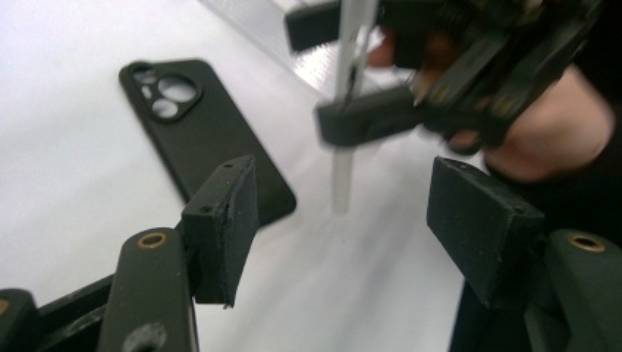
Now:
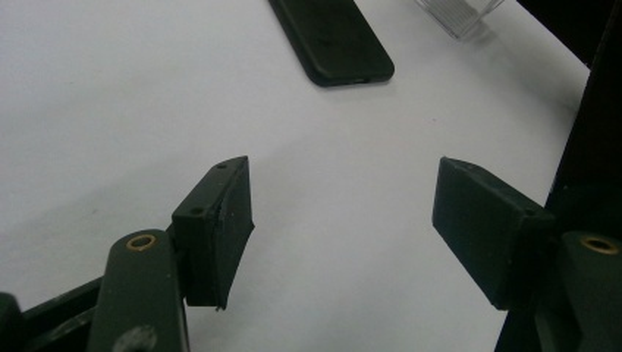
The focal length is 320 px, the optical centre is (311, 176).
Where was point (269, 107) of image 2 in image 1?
hidden
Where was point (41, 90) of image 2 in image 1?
out of view
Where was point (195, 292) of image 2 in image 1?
on the gripper
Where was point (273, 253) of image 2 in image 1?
out of view
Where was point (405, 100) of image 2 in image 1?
[312, 227]
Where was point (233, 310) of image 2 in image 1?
out of view
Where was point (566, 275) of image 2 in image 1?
on the gripper
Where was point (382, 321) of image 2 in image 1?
out of view
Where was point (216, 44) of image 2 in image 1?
[96, 233]
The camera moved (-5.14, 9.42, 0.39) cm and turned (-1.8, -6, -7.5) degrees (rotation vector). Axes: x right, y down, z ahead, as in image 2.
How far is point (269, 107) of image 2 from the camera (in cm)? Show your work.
Match in image 1: hidden, so can't triangulate
Depth: about 19.2 cm
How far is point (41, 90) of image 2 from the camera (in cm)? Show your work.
Match in image 1: out of view, so can't triangulate
Depth: about 14.4 cm
